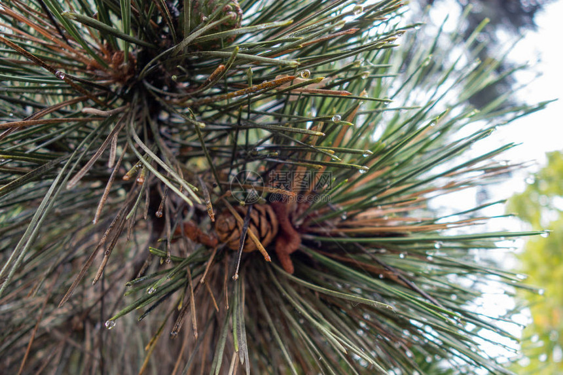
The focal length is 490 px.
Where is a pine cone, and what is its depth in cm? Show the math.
Position in the image: (256, 226)
Endpoints: (217, 232), (277, 222)
Size in pixels = sqrt((277 - 217)^2 + (232 - 222)^2) = 61 px
Actual size ≈ 3.5 cm
Depth = focal length * actual size / size in pixels = 490 * 3.5 / 61 = 28.1 cm
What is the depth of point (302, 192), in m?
0.299
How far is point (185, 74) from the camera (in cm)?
28.5
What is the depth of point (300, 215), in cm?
30.3
